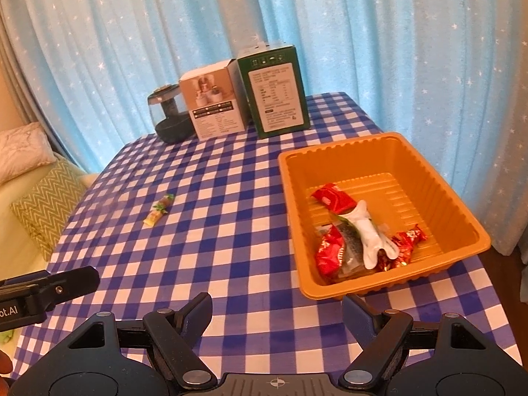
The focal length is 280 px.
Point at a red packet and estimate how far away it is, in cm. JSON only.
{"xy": [329, 195], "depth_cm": 40.5}
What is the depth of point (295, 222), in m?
0.321
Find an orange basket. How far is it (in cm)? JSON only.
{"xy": [381, 169], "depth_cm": 44.5}
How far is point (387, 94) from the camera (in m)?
0.792
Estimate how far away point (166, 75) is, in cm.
86.6
